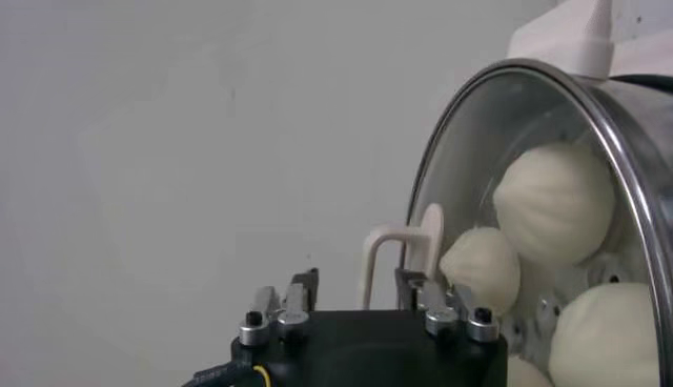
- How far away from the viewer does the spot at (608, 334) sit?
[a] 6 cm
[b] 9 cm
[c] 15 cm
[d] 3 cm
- [c] 15 cm
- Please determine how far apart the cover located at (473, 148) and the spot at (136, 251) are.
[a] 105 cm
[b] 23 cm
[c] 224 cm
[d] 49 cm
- [d] 49 cm
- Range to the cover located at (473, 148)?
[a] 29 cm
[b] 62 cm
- [a] 29 cm
